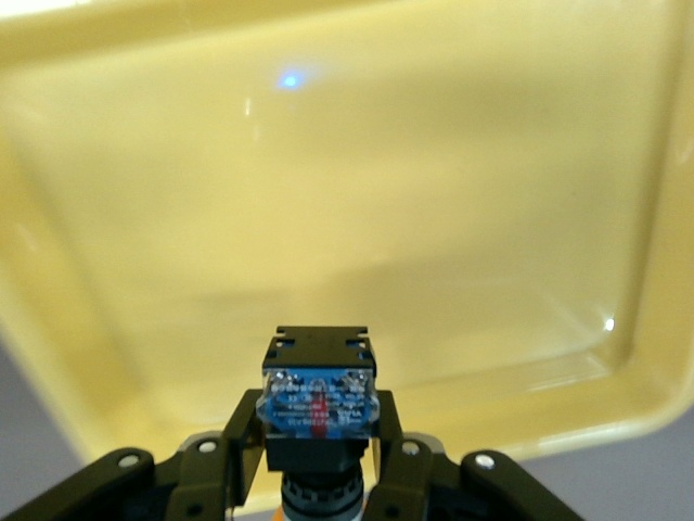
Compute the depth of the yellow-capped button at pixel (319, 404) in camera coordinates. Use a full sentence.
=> In this image, the depth of the yellow-capped button at pixel (319, 404) is roughly 12.0 centimetres.
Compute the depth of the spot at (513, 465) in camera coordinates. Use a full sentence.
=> In this image, the depth of the spot at (513, 465) is roughly 10.8 centimetres.
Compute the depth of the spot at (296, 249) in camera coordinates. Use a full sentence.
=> In this image, the depth of the spot at (296, 249) is roughly 19.9 centimetres.
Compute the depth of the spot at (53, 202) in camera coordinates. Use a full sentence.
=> In this image, the depth of the spot at (53, 202) is roughly 18.0 centimetres.
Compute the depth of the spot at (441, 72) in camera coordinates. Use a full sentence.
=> In this image, the depth of the spot at (441, 72) is roughly 17.2 centimetres.
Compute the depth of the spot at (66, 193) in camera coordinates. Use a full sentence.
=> In this image, the depth of the spot at (66, 193) is roughly 17.9 centimetres.
